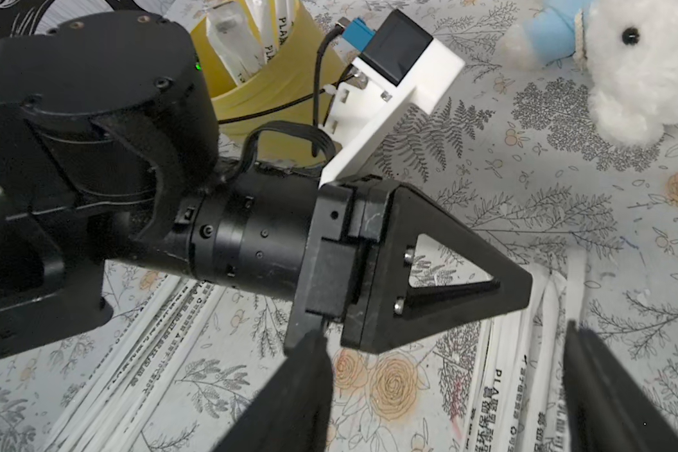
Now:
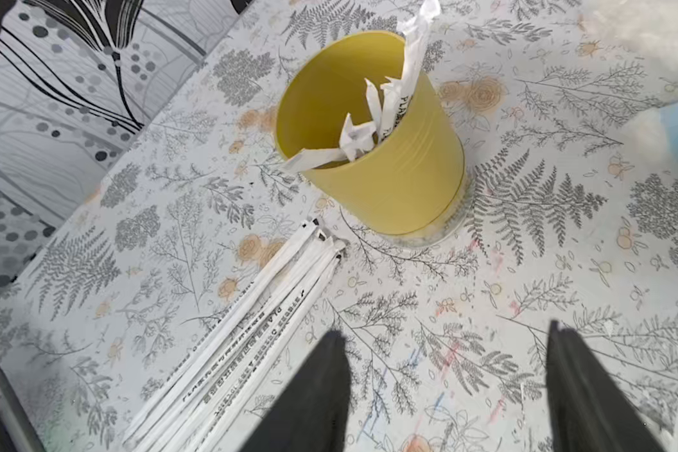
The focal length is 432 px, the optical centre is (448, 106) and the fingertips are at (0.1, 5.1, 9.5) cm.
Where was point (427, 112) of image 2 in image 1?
[312, 39]
